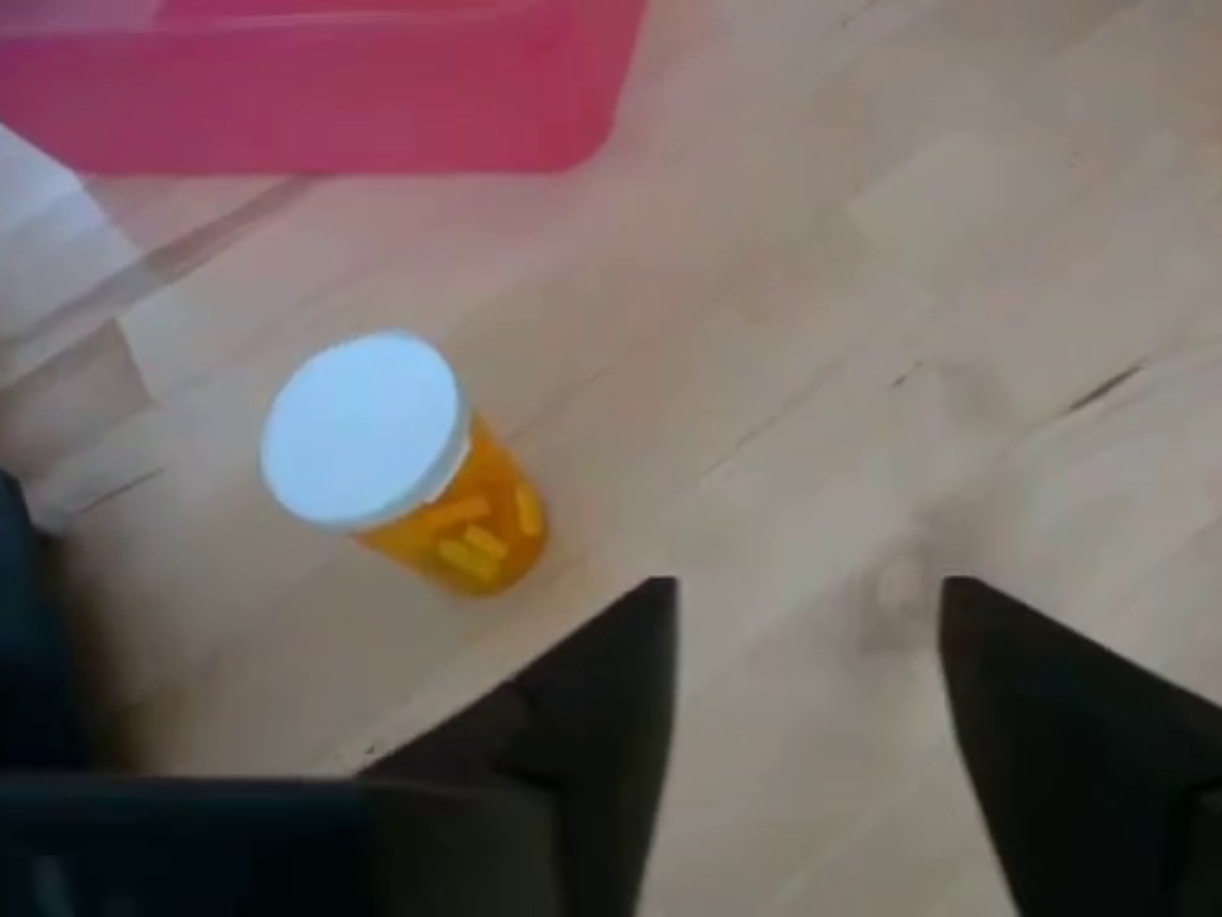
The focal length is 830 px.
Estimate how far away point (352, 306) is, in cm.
27.2
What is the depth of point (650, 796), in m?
0.09
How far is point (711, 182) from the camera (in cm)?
27.2
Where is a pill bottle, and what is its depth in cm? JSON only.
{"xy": [385, 462], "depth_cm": 16.5}
